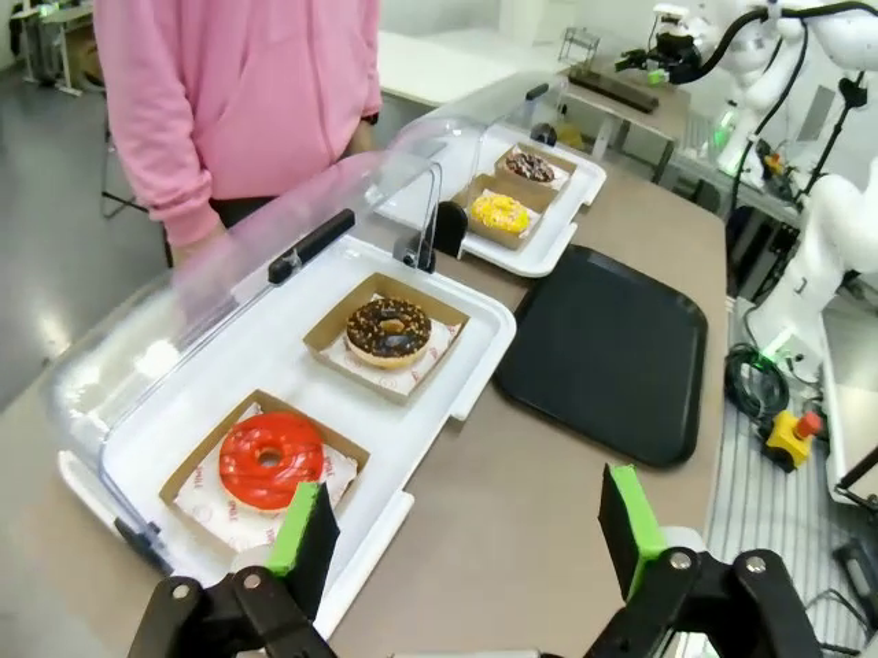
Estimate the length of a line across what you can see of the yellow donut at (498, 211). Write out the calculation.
Actual size ≈ 9.2 cm
Edges: (472, 205), (529, 219)
Size in the image = sqrt((529 - 472)^2 + (219 - 205)^2) = 59 px
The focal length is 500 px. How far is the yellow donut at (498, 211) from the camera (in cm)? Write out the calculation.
Depth = focal length * actual size / size in the image = 500 * 9.2 / 59 = 78.0 cm
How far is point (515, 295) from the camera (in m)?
0.665
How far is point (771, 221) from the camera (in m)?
1.809
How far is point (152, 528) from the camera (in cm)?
31.7
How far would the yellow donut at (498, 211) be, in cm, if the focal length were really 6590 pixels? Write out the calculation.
Depth = focal length * actual size / size in the image = 6590 * 9.2 / 59 = 1027.6 cm
